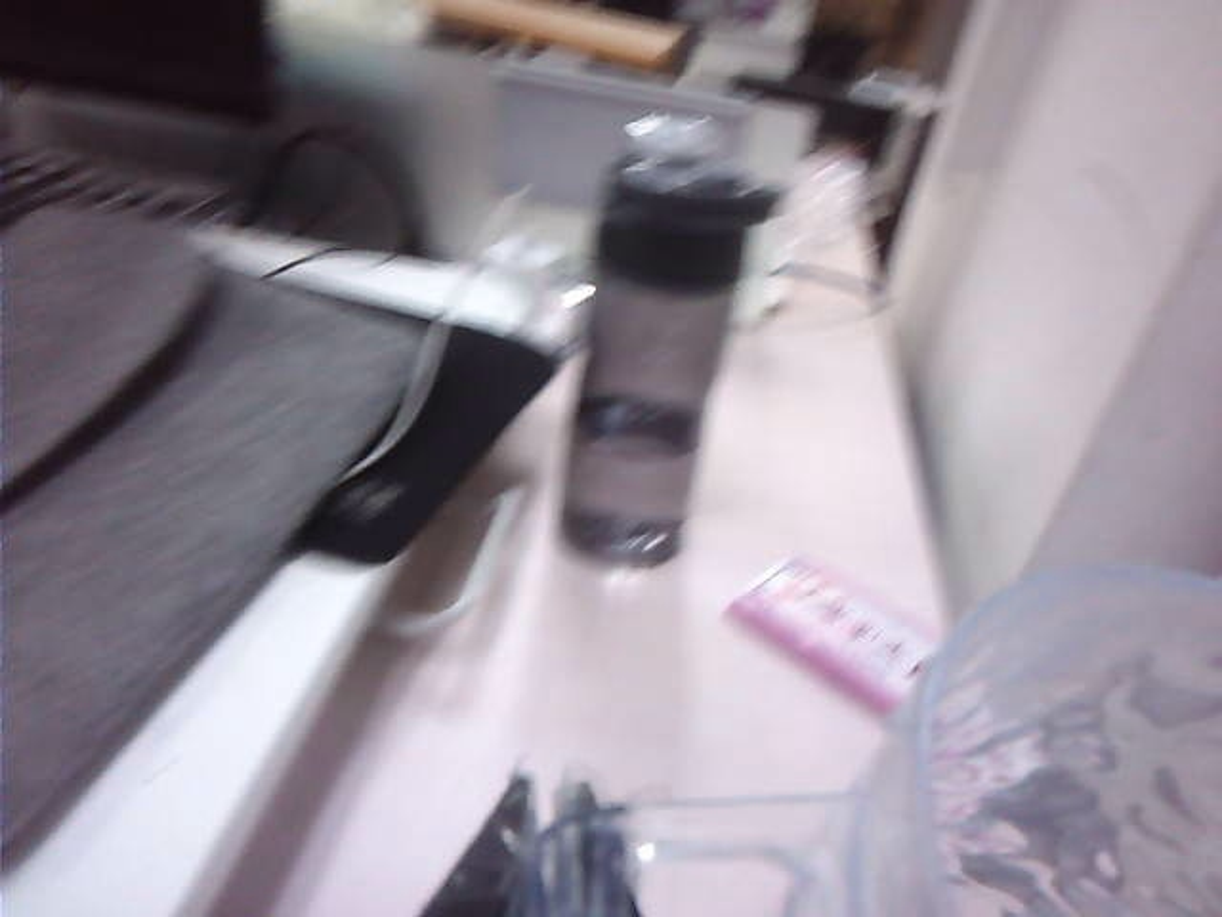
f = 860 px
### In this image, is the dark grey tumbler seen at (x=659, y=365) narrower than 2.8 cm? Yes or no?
no

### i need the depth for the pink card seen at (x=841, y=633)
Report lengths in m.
roughly 0.414 m

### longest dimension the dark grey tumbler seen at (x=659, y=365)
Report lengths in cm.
roughly 21.8 cm

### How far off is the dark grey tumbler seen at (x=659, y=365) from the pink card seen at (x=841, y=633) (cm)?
roughly 15.4 cm

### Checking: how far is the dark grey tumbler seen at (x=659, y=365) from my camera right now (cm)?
roughly 39.2 cm

